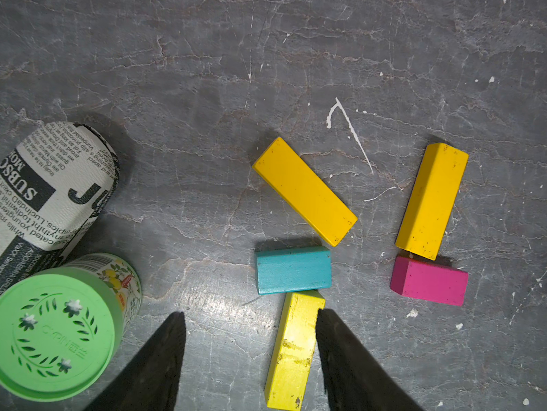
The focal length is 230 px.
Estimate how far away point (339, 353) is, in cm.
7.3
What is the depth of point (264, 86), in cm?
19.1
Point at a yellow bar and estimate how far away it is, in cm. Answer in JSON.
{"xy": [304, 190], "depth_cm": 18.4}
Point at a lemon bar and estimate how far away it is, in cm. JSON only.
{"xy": [293, 350], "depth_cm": 18.7}
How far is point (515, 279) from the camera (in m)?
0.224
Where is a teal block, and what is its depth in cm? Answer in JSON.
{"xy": [292, 271], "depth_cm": 18.4}
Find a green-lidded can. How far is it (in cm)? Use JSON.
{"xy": [48, 334], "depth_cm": 12.9}
